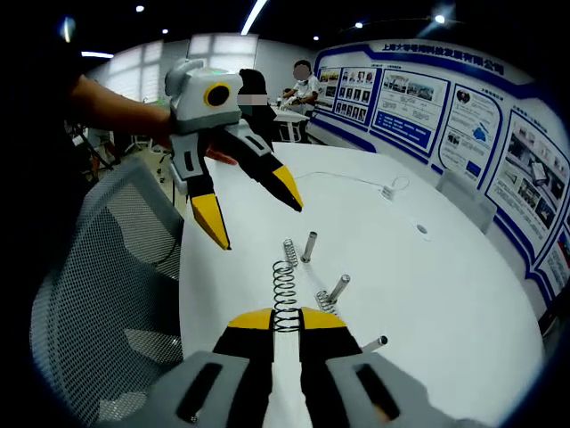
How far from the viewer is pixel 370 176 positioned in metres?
0.689

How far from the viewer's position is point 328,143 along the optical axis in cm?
379.1

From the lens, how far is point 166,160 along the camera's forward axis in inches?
88.56

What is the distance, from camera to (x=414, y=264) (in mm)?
332

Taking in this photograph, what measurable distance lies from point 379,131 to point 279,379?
304.4 cm

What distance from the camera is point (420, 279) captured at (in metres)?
0.300

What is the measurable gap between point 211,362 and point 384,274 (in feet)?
1.087

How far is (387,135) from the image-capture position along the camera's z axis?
2.250 metres

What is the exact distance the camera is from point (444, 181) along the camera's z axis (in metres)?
0.790

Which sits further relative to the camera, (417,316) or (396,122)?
(396,122)

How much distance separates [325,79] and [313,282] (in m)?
4.552

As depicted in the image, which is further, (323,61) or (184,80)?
(323,61)

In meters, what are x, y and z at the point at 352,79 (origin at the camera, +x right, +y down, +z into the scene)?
(1.173, -2.586, 2.581)

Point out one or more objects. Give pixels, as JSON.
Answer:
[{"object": "spring", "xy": [283, 289]}]

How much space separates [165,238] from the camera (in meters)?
0.304

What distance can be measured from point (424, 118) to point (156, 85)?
516.1 cm

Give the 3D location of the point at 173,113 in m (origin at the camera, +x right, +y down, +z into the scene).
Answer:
(-0.119, -0.111, 0.144)

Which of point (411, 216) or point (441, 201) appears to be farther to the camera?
point (441, 201)
